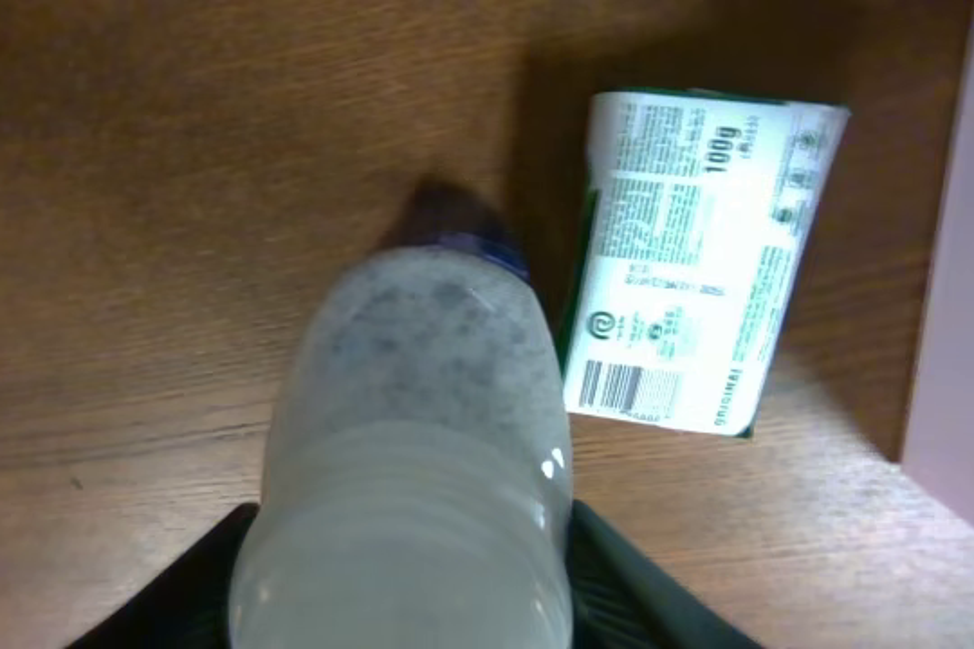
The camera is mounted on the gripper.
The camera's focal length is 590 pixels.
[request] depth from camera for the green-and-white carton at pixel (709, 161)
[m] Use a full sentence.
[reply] From the lens, the green-and-white carton at pixel (709, 161) is about 0.136 m away.
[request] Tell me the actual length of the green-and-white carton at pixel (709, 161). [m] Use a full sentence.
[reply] The estimated length of the green-and-white carton at pixel (709, 161) is 0.085 m.
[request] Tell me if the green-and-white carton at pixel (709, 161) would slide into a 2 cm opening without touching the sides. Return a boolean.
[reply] False
